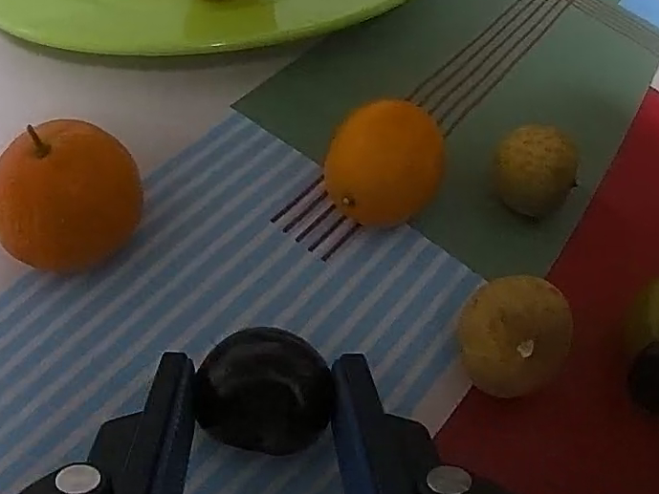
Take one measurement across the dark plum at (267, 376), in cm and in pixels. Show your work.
True span ≈ 2.6 cm
Edges: (252, 452), (277, 328)
Span in the image = √((277 - 252)² + (452 - 328)²) = 126 px
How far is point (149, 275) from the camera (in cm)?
15.1
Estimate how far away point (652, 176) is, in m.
0.170
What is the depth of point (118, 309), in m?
0.145
